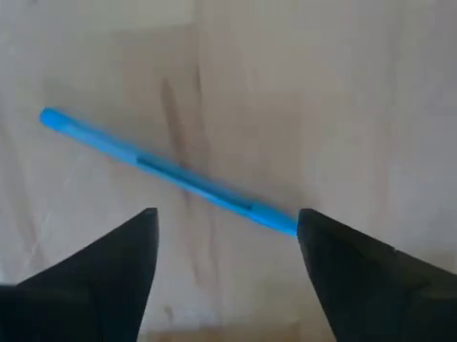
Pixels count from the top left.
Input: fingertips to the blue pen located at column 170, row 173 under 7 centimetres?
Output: yep
